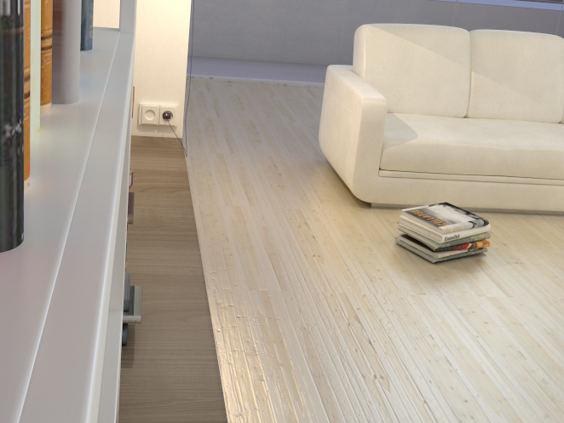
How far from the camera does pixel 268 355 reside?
2403 millimetres

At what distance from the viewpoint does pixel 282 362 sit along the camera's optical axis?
2370 mm

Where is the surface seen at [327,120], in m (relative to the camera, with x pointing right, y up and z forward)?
(0.26, 0.51, 4.25)

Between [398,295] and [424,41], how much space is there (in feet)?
6.08

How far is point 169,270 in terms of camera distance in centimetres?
252

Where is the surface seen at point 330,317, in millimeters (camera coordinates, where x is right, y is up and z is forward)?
(170, -370, 2690)

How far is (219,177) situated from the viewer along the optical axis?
13.3 feet

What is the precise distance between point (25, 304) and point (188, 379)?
5.50ft

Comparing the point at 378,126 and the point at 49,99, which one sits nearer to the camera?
the point at 49,99

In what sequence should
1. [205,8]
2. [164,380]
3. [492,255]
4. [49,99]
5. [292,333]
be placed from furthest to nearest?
[205,8] → [492,255] → [292,333] → [164,380] → [49,99]

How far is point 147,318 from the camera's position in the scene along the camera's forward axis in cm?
220

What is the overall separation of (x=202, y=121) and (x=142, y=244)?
2.60 meters

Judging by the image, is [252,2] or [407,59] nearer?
[407,59]

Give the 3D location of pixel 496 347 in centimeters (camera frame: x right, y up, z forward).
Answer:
(72, -46, 262)

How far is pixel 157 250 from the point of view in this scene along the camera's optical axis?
2.66 m

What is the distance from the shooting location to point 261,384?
225 cm

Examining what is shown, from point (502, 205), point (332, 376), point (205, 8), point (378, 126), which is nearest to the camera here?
point (332, 376)

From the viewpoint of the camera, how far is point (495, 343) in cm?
265

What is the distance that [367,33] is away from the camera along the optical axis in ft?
13.7

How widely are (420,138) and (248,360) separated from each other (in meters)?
1.81

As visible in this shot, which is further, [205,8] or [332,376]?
[205,8]

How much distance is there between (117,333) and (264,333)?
1363 millimetres

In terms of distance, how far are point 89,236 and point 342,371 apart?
2.06 metres
